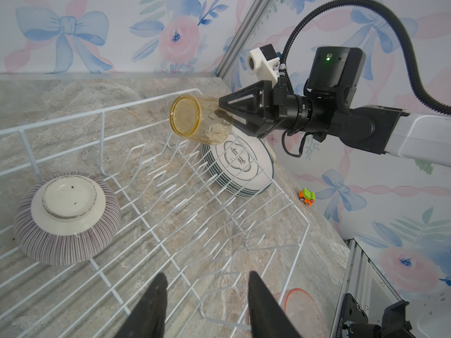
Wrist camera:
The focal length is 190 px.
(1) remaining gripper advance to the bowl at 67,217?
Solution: 9.7 cm
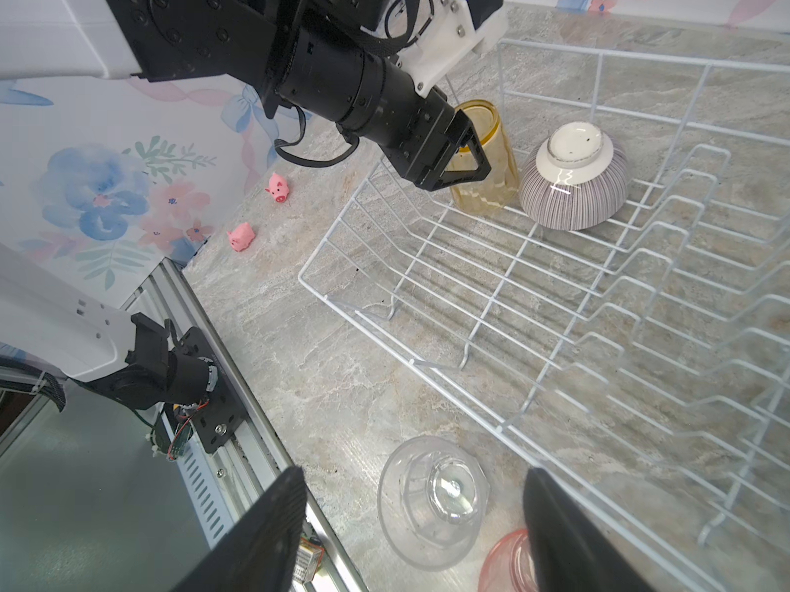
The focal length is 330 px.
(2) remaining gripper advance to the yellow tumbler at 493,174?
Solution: 31.0 cm
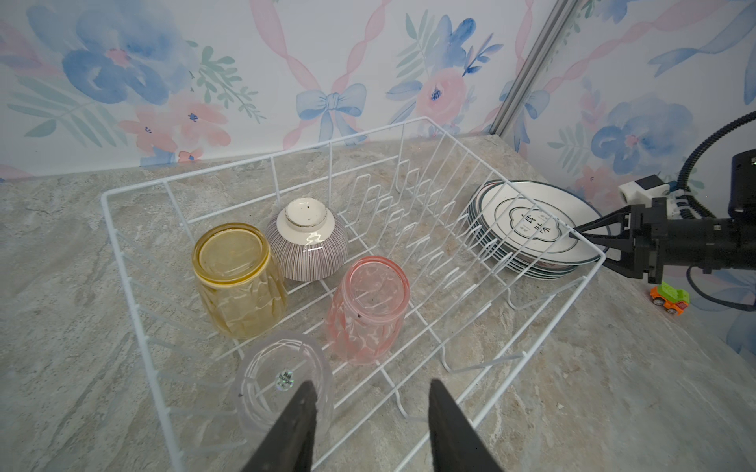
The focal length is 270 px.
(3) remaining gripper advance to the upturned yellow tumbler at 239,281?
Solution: 12.5 cm
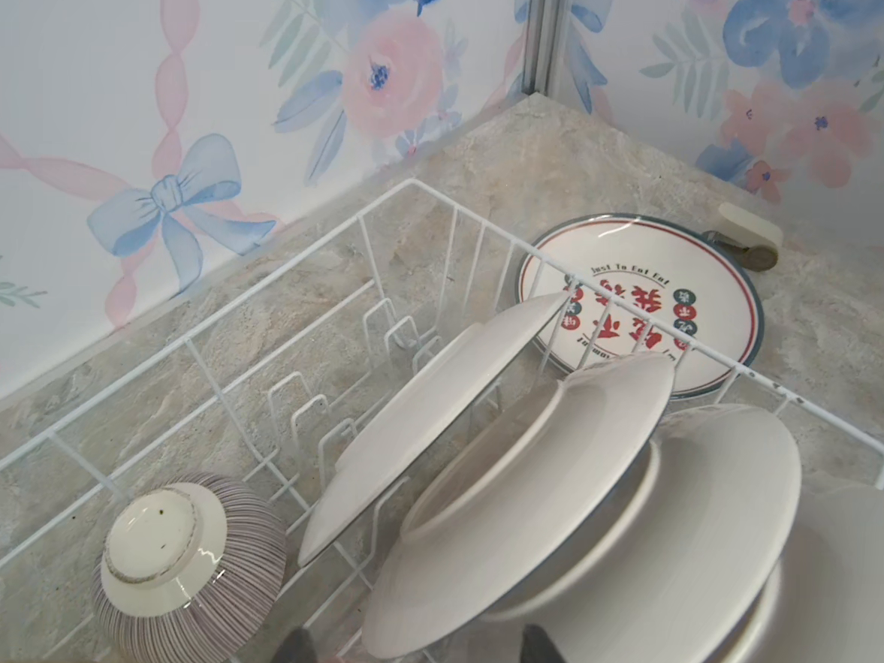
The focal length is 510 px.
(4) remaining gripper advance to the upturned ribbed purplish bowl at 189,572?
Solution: 13.4 cm
